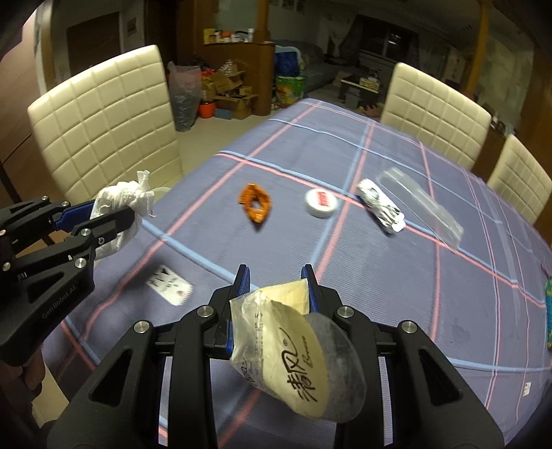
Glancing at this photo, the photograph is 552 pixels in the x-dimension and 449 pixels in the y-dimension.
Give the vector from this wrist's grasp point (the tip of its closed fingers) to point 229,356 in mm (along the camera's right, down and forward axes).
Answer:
(-18, 12, -65)

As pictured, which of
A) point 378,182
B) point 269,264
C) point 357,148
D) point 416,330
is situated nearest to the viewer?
point 416,330

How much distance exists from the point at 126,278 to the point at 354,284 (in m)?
0.232

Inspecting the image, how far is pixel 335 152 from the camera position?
1.147 ft

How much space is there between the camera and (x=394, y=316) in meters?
0.172

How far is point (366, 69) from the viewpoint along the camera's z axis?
170.76 inches

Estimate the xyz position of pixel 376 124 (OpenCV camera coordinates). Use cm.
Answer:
(27.2, -26.1, 48.1)

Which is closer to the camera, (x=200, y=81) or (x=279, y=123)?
(x=279, y=123)

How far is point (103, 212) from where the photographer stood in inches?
4.84

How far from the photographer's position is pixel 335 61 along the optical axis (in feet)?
13.613

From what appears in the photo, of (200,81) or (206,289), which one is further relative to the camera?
(200,81)

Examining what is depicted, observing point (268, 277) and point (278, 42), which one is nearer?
point (268, 277)

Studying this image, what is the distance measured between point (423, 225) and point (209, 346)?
30.9 cm

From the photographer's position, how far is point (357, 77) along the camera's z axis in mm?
2836

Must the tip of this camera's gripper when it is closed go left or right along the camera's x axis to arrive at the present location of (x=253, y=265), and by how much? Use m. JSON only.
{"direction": "left", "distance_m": 0.023}

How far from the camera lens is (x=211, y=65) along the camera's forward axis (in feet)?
6.274

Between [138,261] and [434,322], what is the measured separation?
1.071ft

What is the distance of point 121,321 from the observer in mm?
144

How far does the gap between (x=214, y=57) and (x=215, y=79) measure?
375 mm

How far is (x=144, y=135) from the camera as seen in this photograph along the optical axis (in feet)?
1.545

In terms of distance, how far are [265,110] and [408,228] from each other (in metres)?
2.334

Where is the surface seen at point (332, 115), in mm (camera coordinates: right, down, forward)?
(141, -262, 470)

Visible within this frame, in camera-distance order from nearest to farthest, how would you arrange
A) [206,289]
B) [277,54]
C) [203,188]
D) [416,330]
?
[416,330] → [206,289] → [203,188] → [277,54]

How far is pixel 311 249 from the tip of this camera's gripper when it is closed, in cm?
9.7

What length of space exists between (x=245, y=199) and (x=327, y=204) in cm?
9.7

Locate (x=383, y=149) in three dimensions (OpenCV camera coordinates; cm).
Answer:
(22.5, -14.9, 38.5)

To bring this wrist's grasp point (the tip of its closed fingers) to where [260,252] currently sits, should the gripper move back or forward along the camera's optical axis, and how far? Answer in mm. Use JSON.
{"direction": "forward", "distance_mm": 82}
